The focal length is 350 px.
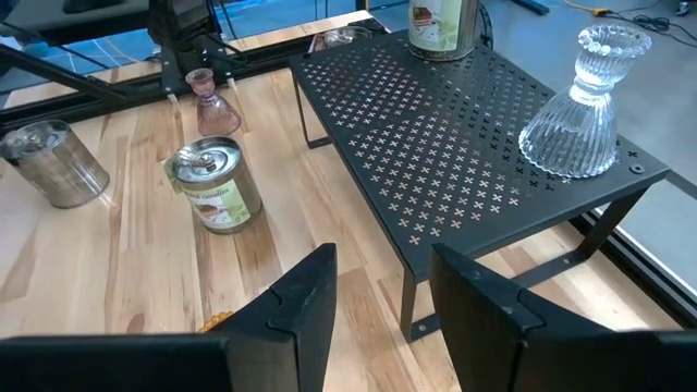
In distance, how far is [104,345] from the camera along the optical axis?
3.4 cm

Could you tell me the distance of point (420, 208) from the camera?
0.252 m

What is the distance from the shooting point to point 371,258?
0.382 meters

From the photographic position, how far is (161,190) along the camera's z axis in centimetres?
47.6

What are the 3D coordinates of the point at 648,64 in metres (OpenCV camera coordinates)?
(1.756, -0.785, 2.093)

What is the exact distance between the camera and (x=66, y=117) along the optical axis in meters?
0.595

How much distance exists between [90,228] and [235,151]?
8.92 inches

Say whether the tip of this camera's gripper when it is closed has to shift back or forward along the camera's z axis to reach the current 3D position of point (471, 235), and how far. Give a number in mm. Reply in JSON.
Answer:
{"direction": "forward", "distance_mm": 125}

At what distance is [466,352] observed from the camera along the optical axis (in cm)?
7.9

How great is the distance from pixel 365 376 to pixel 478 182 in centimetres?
18.9

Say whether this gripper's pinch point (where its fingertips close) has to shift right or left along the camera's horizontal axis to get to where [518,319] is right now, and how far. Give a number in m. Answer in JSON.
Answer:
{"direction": "right", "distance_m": 0.018}

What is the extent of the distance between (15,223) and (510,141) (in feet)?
1.952

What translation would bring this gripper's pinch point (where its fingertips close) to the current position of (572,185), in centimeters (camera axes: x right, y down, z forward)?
(14.8, -2.6, 14.7)

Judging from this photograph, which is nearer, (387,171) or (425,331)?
(387,171)

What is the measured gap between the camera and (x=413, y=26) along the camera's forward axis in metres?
0.384

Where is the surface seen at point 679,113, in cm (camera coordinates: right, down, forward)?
(164.1, -41.6, 177.3)

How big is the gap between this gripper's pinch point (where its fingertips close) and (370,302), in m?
0.254

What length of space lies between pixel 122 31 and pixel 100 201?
566 mm

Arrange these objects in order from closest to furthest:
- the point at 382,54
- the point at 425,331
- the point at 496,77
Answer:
the point at 425,331, the point at 496,77, the point at 382,54

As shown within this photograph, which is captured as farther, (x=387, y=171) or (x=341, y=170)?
(x=341, y=170)

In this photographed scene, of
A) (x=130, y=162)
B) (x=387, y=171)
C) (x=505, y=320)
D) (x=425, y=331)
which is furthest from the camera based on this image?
(x=130, y=162)

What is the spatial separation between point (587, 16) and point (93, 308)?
3.346 metres

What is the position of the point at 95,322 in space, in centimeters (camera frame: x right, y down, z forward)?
(-26.3, 12.9, 35.3)

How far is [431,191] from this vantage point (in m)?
0.262

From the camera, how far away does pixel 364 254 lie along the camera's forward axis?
38.6 cm

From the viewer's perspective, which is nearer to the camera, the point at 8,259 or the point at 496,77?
the point at 496,77

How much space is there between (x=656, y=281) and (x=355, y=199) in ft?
1.022
